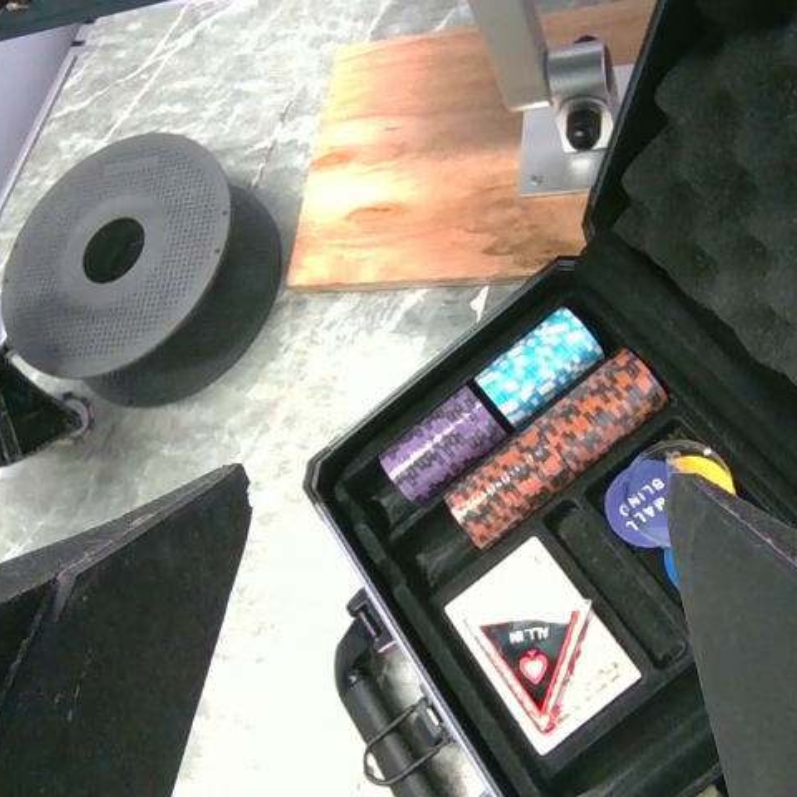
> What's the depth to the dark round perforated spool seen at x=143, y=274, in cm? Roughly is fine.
50
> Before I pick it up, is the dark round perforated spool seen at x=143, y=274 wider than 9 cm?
Yes.
